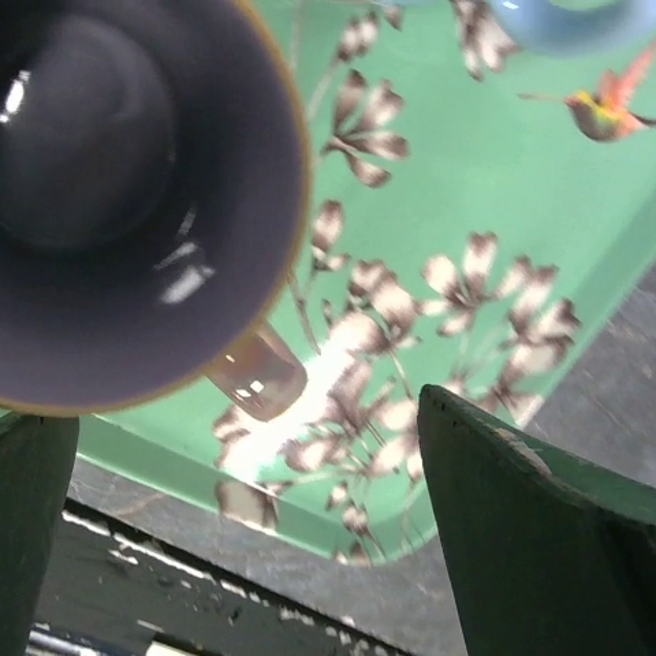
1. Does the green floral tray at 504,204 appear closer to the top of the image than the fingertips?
Yes.
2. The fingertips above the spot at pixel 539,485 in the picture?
Yes.
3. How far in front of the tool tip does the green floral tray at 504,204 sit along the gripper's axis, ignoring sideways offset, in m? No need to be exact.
0.13 m.
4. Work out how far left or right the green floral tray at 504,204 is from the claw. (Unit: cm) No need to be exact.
Right 12 cm.
